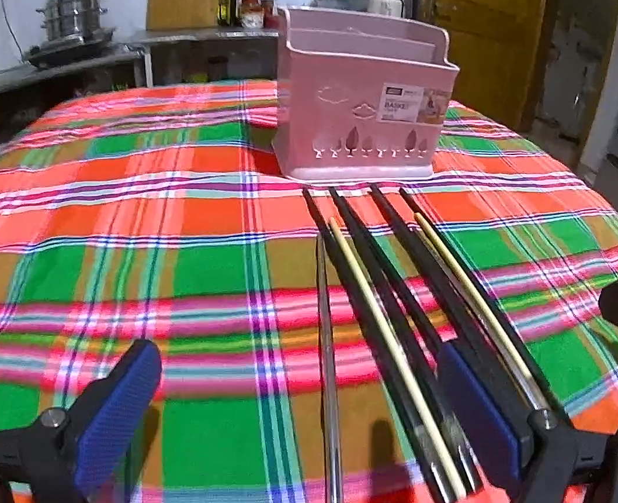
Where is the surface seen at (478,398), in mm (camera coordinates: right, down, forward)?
(44, 38, 80)

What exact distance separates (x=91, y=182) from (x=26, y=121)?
4.221 ft

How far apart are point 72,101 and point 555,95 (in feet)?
13.12

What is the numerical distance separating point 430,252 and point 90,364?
0.705ft

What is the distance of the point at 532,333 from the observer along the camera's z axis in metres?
0.18

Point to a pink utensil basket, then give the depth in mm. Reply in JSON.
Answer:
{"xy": [360, 114], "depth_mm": 270}

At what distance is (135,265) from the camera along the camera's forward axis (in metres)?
0.20

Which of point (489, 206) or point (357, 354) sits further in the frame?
point (489, 206)

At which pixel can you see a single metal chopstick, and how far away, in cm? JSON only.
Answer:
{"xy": [328, 377], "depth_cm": 16.0}

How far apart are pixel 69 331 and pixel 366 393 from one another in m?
0.16

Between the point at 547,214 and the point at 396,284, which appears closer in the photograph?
the point at 396,284

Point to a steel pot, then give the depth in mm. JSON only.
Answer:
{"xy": [71, 14], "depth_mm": 884}

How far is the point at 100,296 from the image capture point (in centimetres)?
18.2

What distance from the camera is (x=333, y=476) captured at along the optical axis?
123mm

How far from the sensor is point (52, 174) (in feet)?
0.91

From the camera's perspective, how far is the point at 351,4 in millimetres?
1276

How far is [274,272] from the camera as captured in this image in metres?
0.21

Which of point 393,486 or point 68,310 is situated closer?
point 393,486

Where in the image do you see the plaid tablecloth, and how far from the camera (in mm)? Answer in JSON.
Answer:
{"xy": [127, 283], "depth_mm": 192}

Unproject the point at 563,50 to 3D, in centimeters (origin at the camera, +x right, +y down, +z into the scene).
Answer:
(264.1, -201.3, 254.5)

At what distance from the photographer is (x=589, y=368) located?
161 mm
